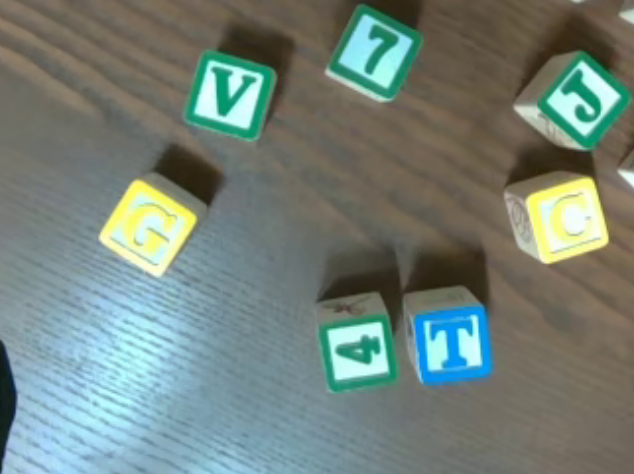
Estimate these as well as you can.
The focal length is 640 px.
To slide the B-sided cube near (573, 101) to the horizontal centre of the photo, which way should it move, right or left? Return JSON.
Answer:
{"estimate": "left"}
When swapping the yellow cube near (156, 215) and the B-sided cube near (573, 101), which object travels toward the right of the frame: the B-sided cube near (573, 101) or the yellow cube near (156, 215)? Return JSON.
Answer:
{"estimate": "the yellow cube"}
